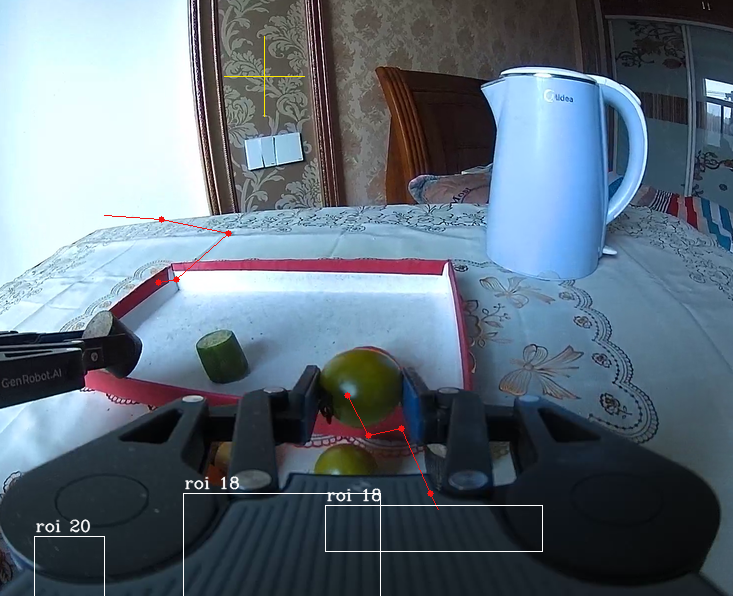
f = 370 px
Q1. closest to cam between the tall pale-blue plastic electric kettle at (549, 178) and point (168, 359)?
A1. Point (168, 359).

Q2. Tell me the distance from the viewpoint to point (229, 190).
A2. 0.958m.

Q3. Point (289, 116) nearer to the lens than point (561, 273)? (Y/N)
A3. N.

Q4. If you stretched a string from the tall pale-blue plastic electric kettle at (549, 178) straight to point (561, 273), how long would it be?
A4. 0.107m.

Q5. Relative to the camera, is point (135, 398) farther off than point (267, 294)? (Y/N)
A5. N.

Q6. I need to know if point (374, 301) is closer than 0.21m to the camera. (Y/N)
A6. N.

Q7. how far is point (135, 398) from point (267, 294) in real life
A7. 0.181m.

